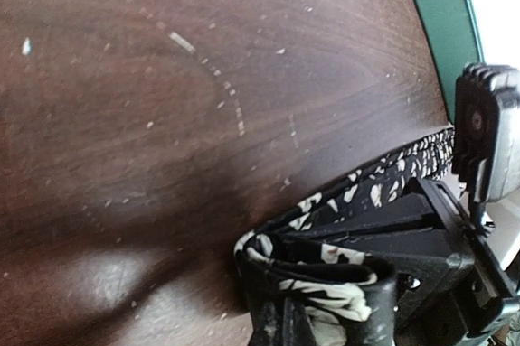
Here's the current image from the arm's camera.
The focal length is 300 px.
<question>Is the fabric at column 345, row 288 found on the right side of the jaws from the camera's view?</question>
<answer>Yep</answer>
